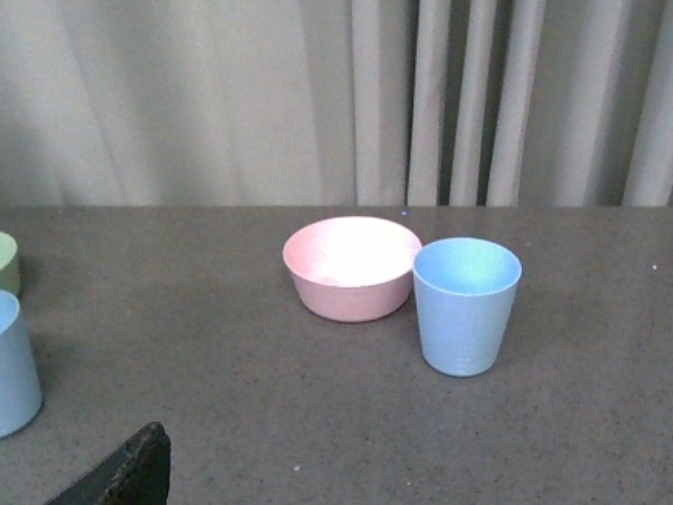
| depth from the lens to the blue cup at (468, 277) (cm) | 47.7 |
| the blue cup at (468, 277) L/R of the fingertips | right |
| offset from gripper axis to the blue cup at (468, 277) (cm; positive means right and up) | (6.6, -15.4) |
